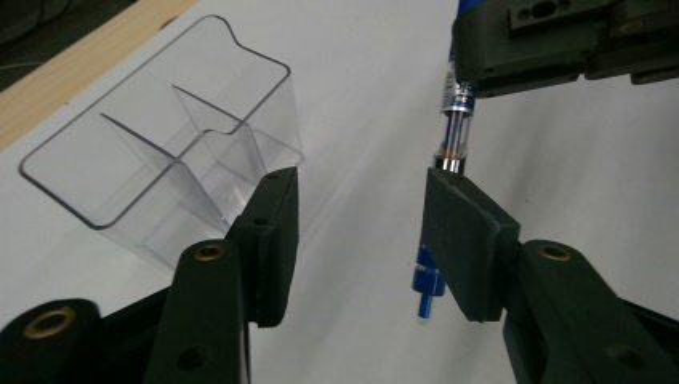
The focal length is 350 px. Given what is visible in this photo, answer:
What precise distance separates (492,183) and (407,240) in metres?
0.083

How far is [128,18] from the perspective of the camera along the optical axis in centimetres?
39.9

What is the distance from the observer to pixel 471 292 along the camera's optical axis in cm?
8.3

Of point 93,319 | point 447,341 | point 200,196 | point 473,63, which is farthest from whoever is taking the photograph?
point 447,341

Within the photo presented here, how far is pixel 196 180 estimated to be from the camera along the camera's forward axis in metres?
0.172

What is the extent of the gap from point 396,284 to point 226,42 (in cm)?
18.5

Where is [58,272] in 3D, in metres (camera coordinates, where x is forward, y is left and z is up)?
(0.232, 0.189, -0.054)

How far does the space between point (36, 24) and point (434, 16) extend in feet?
5.632

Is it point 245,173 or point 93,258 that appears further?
point 93,258

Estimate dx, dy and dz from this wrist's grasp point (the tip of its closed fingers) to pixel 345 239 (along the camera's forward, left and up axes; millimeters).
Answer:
(128, 6, -25)

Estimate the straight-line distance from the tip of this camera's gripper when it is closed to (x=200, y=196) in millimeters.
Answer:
107

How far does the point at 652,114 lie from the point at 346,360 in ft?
1.065

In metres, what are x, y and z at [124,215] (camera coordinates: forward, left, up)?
(0.142, 0.089, -0.009)

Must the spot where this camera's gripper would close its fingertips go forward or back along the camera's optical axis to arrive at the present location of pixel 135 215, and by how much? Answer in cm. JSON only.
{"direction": "forward", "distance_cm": 3.5}

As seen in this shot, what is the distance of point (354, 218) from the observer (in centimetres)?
24.9

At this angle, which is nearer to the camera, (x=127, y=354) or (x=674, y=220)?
(x=127, y=354)

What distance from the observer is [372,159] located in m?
0.275

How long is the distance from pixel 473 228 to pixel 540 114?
0.875 feet

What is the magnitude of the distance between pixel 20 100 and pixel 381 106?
0.350m

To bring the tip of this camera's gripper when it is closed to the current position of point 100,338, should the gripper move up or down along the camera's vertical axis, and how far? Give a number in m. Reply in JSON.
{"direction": "down", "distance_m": 0.018}

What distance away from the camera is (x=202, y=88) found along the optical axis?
22.2 cm

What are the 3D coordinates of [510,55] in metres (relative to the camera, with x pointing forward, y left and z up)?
(0.108, -0.053, 0.043)

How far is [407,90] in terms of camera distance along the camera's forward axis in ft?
1.020

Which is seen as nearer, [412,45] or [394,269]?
[394,269]

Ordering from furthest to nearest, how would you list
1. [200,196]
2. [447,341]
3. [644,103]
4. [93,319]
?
[644,103] → [447,341] → [200,196] → [93,319]

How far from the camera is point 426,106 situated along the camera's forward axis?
11.87 inches

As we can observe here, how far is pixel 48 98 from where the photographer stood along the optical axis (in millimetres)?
337
